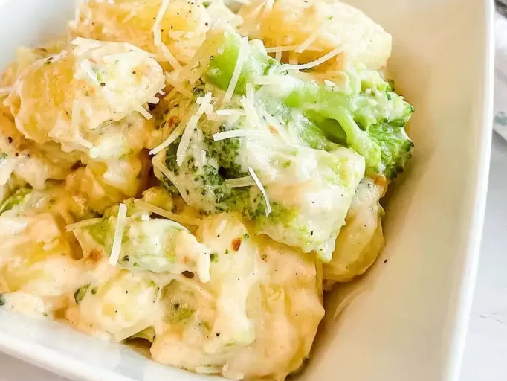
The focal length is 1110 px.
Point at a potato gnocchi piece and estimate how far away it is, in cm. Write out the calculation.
Pixel: (242, 308)
Endpoints: (155, 359), (315, 262)
Size in pixels = sqrt((315 - 155)^2 + (359 - 262)^2) = 187 px
Physical size: about 4.0 cm
Depth = focal length * physical size / size in pixels = 1110 * 4.0 / 187 = 23.7 cm
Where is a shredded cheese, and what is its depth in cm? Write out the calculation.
Pixel: (192, 127)
Endpoints: (177, 164), (210, 91)
Size in pixels = sqrt((210 - 177)^2 + (164 - 91)^2) = 80 px
Physical size: about 1.7 cm
Depth = focal length * physical size / size in pixels = 1110 * 1.7 / 80 = 23.6 cm
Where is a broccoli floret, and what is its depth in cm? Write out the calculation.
Pixel: (360, 120)
Endpoints: (296, 87), (411, 147)
Size in pixels = sqrt((411 - 296)^2 + (147 - 87)^2) = 130 px
Physical size: about 2.9 cm
Depth = focal length * physical size / size in pixels = 1110 * 2.9 / 130 = 24.8 cm
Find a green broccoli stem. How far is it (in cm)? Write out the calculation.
Pixel: (230, 61)
Endpoints: (205, 73), (266, 51)
Size in pixels = sqrt((266 - 205)^2 + (73 - 51)^2) = 65 px
Physical size: about 1.4 cm
Depth = focal length * physical size / size in pixels = 1110 * 1.4 / 65 = 23.9 cm
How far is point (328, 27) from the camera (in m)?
0.267
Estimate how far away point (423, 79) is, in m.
0.282
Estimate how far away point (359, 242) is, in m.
0.243
